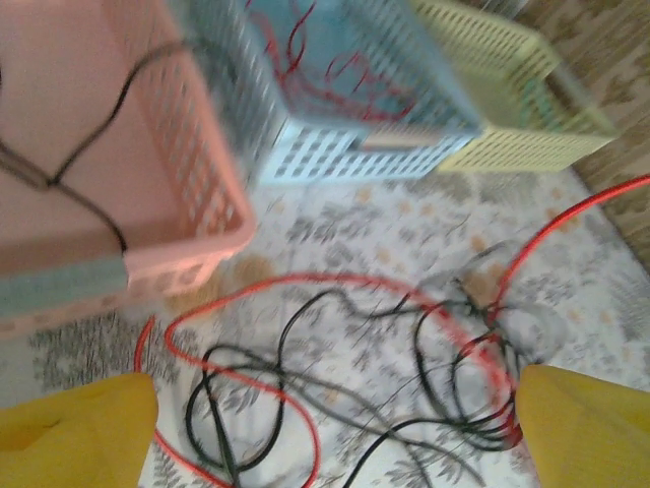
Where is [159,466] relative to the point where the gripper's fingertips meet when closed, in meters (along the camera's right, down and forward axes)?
(-0.089, 0.080, 0.109)

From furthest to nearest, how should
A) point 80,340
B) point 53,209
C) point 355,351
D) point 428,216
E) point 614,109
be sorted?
point 614,109 > point 428,216 > point 355,351 > point 53,209 > point 80,340

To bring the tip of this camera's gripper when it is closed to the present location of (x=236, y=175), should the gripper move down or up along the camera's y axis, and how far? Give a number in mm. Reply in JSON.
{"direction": "up", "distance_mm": 71}

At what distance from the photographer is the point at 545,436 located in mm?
82

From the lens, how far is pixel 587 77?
63.4 centimetres

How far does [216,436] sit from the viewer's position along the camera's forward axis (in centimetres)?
22.0

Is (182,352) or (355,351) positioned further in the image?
(355,351)

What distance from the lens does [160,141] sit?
0.917 ft

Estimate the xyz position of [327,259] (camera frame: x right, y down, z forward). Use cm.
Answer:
(-0.1, 1.2, 31.6)

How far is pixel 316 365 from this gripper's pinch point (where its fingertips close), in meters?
0.181

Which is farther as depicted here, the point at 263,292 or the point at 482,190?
the point at 482,190

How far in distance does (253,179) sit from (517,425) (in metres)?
0.290

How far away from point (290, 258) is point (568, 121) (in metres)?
0.497

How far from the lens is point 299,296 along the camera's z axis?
288 mm

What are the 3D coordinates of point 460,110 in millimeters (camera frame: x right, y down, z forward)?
(125, -127, 374)

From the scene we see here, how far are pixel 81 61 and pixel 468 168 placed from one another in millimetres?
386

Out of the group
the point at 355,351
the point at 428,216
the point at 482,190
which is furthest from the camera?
the point at 482,190

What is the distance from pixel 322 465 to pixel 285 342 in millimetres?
78

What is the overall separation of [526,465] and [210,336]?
262mm

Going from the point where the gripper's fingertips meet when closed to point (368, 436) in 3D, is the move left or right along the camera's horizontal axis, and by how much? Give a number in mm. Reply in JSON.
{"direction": "right", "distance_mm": 24}

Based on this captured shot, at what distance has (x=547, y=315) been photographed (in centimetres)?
40.7

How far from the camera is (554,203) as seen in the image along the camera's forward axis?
529mm

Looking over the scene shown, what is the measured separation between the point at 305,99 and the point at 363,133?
14.2 cm

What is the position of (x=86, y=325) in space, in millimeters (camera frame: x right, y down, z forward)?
(-134, 45, 218)

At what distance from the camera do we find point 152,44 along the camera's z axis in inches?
10.35

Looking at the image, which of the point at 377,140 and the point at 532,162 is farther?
the point at 532,162

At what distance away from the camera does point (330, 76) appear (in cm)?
43.2
